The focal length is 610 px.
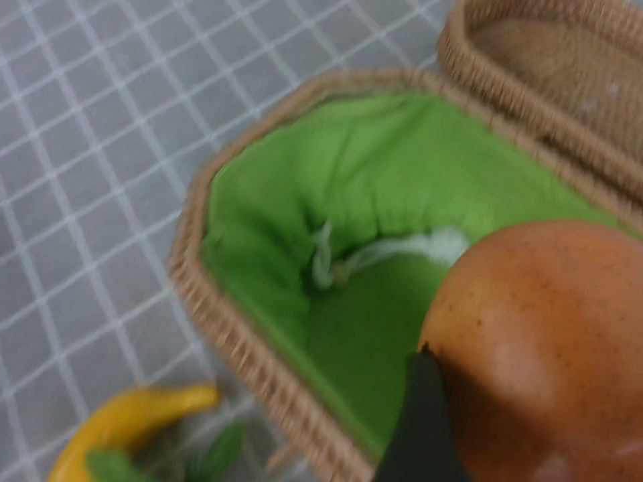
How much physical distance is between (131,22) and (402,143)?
0.338 m

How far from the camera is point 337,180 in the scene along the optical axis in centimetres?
36.3

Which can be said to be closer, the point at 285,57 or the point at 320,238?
the point at 320,238

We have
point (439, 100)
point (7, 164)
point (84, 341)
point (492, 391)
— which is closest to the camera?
point (492, 391)

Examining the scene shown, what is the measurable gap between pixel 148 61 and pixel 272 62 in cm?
11.1

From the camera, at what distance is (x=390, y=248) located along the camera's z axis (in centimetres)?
39.4

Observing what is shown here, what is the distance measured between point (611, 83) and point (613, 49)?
0.033 m

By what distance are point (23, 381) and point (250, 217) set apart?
207 mm

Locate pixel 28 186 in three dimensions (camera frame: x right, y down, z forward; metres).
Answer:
(-0.230, -0.043, 0.491)

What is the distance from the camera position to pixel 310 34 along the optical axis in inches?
20.38

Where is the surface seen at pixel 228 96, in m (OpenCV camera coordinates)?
(-0.076, -0.117, 0.500)

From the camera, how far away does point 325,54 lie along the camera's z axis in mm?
504

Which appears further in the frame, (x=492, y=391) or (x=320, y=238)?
(x=320, y=238)

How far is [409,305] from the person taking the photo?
375 millimetres

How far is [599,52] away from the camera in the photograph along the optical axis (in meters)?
0.446

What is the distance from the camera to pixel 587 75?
17.24 inches

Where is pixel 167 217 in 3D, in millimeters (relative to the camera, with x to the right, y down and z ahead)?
(-113, -17, 453)

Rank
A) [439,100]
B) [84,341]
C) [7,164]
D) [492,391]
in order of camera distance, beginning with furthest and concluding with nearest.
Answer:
[7,164] → [84,341] → [439,100] → [492,391]

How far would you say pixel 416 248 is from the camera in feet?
1.277

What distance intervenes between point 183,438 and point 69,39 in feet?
1.273

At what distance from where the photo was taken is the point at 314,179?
357 mm

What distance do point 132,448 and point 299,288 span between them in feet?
0.439

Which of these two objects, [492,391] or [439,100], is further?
[439,100]
